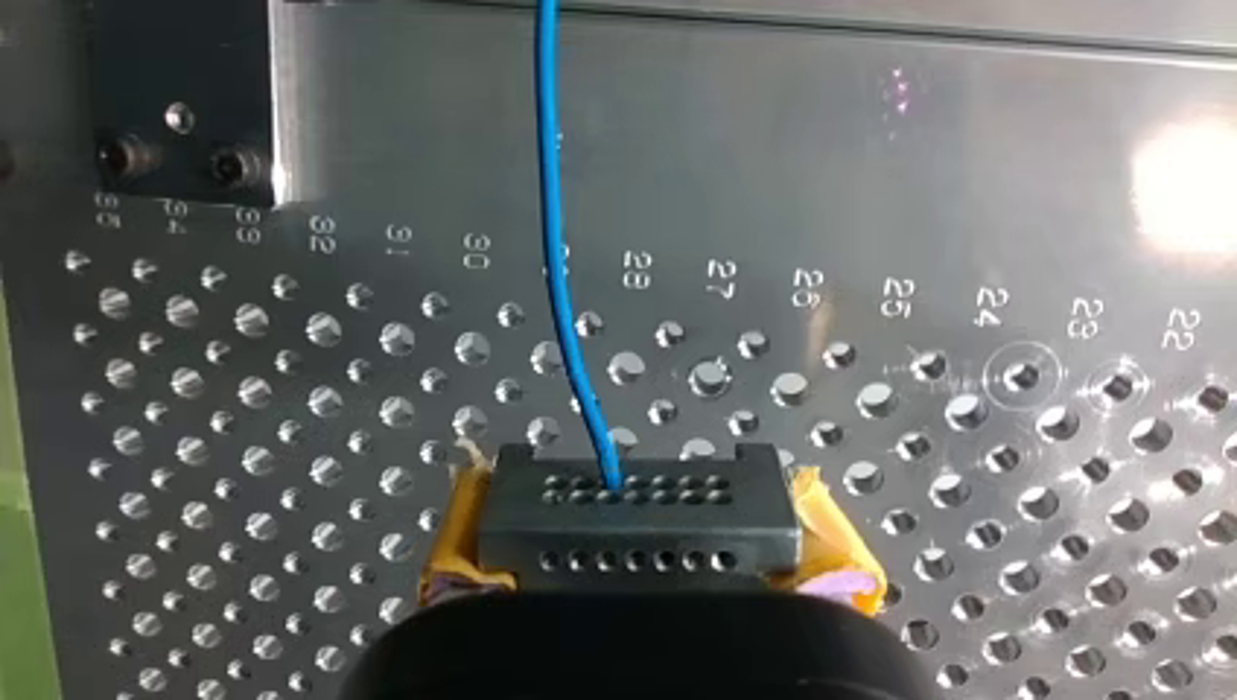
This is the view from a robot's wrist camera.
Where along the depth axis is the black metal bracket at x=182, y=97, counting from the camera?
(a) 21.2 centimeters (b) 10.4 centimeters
(a) 21.2 centimeters
